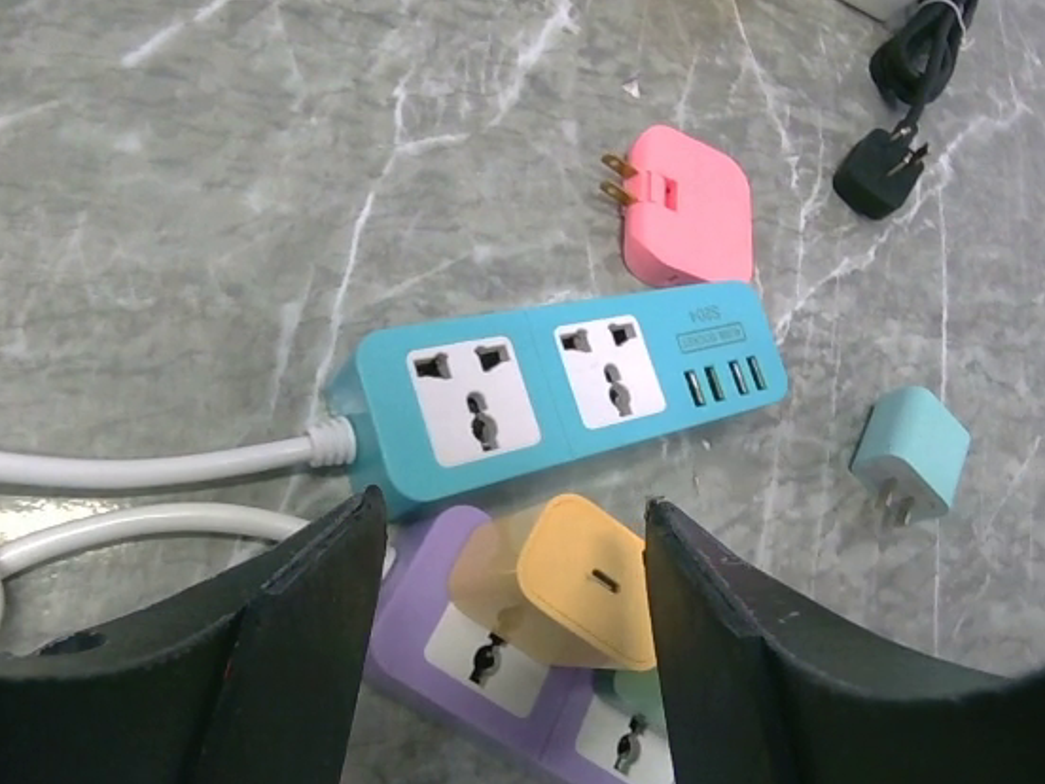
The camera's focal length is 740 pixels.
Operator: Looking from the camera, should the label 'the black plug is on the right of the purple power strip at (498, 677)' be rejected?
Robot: No.
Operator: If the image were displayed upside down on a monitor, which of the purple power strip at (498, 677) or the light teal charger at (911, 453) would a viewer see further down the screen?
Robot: The light teal charger.
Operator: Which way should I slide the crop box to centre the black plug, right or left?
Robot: Right.
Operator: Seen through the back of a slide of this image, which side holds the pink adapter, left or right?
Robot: Left.
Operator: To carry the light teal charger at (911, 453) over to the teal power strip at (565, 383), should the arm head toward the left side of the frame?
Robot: Yes.
